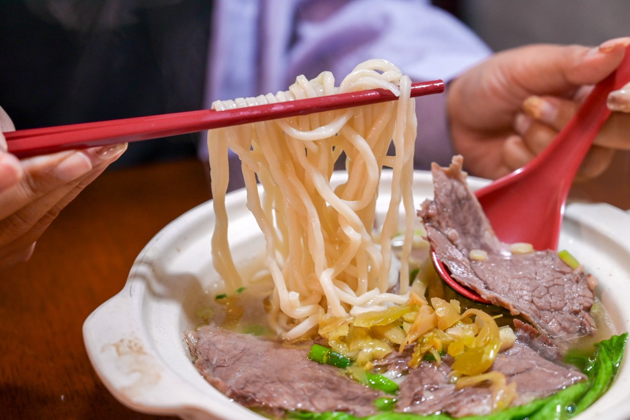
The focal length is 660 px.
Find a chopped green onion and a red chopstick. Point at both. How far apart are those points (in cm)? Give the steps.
Chopped green onion: at (328, 356), depth ≈ 26.2 cm
Red chopstick: at (190, 121), depth ≈ 24.2 cm
Offset in the image plane ≈ 10.4 cm
Depth offset = 26.2 − 24.2 = 2.0 cm
Distance = √(offset in the image plane² + depth offset²) = √(10.4² + 2.0²) = 10.6 cm
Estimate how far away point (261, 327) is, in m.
0.294
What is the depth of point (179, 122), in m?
0.241
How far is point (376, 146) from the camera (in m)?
0.279
